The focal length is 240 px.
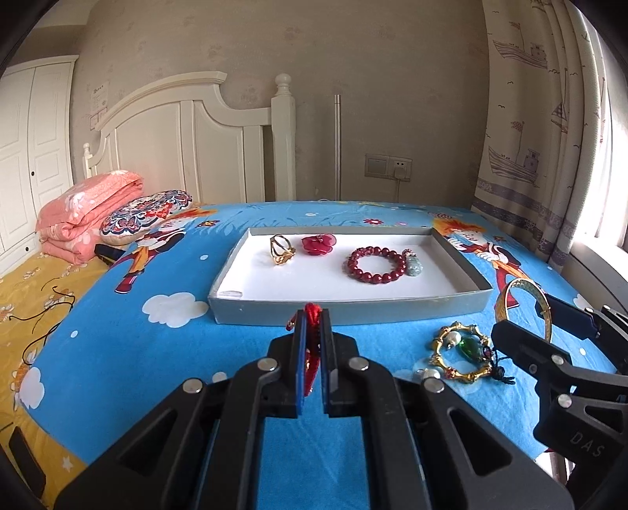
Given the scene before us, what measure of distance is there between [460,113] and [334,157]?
53.0 cm

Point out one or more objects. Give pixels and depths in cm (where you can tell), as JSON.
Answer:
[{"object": "white headboard", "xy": [188, 137], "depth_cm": 84.7}, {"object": "blue cartoon bedsheet", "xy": [130, 345], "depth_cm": 17.8}, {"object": "gold ring", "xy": [281, 251]}, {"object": "dark red bead bracelet", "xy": [377, 265]}, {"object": "shallow grey tray", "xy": [463, 306], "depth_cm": 21.2}, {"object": "pale green pendant", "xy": [414, 265], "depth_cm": 28.5}]

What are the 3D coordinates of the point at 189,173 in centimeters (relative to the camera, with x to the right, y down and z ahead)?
(-54.6, -37.3, 92.3)

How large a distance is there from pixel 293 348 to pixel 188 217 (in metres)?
0.493

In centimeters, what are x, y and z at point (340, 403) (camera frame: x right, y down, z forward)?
(0.8, 4.2, 6.0)

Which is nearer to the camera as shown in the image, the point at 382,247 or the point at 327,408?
the point at 327,408

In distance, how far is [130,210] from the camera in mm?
635

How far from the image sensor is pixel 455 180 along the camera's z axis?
77.3cm

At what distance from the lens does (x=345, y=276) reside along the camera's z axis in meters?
0.286

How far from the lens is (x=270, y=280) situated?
0.281m

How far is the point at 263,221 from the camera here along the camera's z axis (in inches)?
18.02

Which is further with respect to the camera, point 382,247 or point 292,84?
point 292,84

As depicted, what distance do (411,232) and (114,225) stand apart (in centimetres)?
79.8

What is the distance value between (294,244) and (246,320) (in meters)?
0.159

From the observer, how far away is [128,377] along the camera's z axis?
146 millimetres

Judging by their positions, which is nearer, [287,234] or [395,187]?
[287,234]

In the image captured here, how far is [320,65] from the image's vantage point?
2.225 ft

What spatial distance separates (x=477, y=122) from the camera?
646 millimetres
